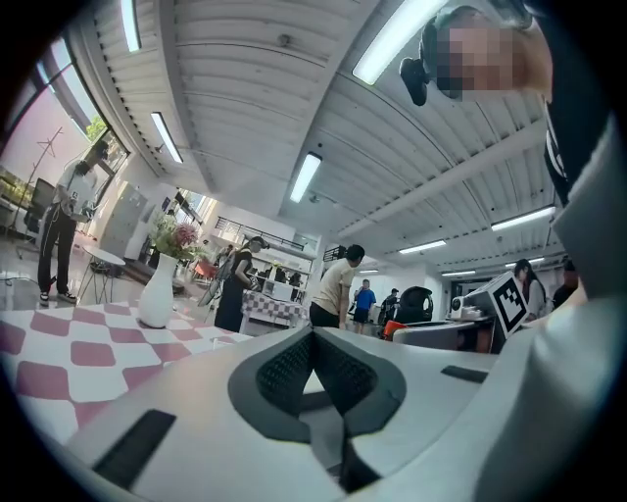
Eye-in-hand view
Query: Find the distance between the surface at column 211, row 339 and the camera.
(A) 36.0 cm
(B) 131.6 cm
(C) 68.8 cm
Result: (A) 36.0 cm
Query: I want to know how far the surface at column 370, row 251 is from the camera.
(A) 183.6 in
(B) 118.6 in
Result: (A) 183.6 in
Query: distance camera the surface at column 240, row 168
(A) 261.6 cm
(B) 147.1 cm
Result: (A) 261.6 cm
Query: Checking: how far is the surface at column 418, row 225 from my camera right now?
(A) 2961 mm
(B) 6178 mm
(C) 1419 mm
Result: (A) 2961 mm
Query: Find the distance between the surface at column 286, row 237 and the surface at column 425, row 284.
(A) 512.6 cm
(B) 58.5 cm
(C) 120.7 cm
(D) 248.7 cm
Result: (A) 512.6 cm
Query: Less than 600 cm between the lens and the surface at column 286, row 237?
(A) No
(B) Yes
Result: (B) Yes
